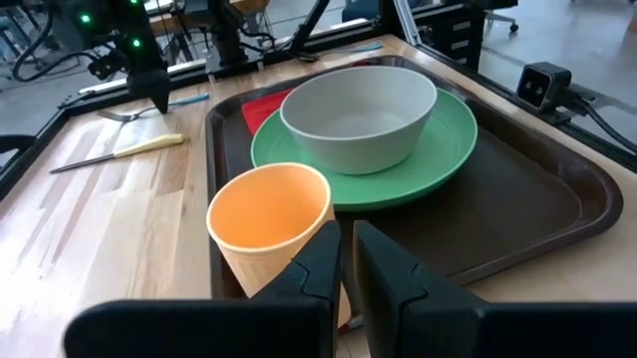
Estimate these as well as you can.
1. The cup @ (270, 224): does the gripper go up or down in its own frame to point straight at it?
Down.
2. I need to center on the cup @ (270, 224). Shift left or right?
Left.
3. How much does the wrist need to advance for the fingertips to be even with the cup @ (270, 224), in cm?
14.5 centimetres.
